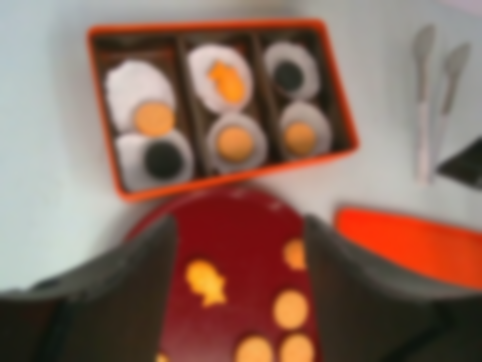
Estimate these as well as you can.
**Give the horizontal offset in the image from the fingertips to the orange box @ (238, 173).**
0.003 m to the left

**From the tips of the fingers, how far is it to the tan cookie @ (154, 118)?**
Approx. 0.289 m

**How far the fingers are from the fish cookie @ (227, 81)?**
Approx. 0.332 m

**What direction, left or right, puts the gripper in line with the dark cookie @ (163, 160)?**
Left

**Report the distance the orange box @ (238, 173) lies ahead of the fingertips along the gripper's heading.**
Approx. 0.171 m

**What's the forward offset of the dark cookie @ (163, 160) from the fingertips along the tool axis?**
Approx. 0.196 m

